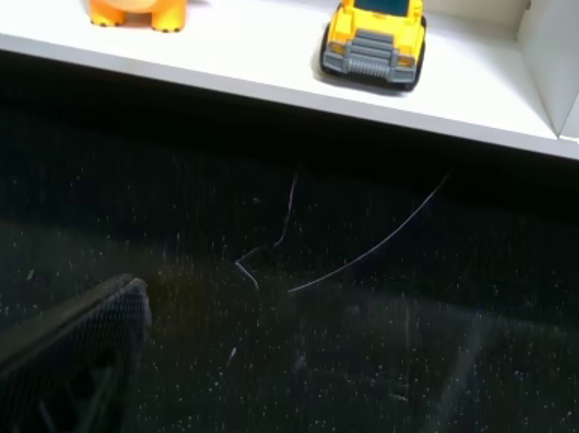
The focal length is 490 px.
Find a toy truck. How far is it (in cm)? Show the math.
Position in the image: (373, 41)
Endpoints: (339, 6), (424, 24)
Size in the image = √((424 - 339)² + (24 - 6)²) = 87 px
Real size ≈ 5.2 cm
Distance = focal length × real size / size in the image = 490 × 5.2 / 87 = 29.3 cm
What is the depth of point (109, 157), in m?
0.361
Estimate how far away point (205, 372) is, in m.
0.238
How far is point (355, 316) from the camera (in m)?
0.278
